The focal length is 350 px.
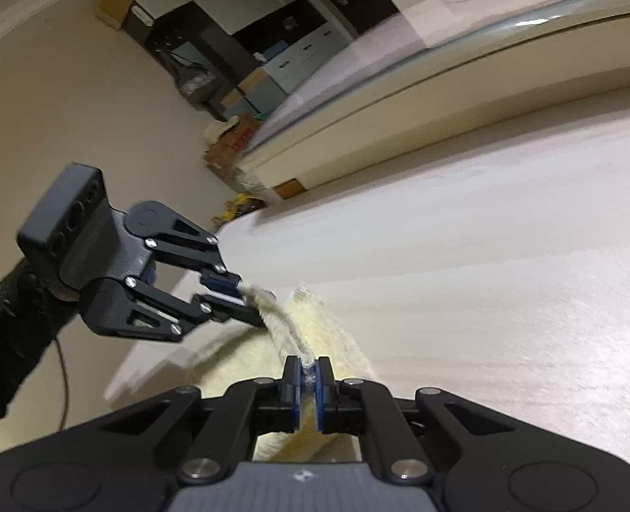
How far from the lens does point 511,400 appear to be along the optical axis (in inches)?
4.60

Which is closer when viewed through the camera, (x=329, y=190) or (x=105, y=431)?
(x=105, y=431)

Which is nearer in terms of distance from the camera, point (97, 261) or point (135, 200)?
point (97, 261)

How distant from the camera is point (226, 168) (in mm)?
2245

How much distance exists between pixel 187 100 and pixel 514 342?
2.676 meters

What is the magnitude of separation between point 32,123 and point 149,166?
89.3 cm

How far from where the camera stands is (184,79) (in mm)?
2205

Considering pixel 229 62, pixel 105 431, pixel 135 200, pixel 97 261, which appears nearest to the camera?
pixel 105 431

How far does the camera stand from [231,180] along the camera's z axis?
2.355 metres

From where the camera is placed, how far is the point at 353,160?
383 mm

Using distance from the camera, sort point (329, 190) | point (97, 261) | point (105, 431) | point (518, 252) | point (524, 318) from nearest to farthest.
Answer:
point (105, 431), point (524, 318), point (518, 252), point (97, 261), point (329, 190)

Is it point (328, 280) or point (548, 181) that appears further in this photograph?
point (328, 280)

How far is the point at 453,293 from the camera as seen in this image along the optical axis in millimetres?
181

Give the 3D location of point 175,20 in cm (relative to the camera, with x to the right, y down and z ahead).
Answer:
(-102.3, -180.8, 208.7)

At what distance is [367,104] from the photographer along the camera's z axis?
30.8 centimetres

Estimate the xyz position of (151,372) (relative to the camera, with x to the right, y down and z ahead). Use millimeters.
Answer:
(-207, 144, 396)

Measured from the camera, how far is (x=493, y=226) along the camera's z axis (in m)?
0.193

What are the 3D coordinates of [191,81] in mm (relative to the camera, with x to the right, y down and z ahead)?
(-871, -1271, 2215)

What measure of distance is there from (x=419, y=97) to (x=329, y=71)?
11.52 inches

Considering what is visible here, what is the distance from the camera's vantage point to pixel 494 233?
0.189m

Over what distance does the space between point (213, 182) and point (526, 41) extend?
2365mm

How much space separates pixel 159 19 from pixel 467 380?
271.8 centimetres

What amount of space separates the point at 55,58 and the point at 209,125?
1296 millimetres
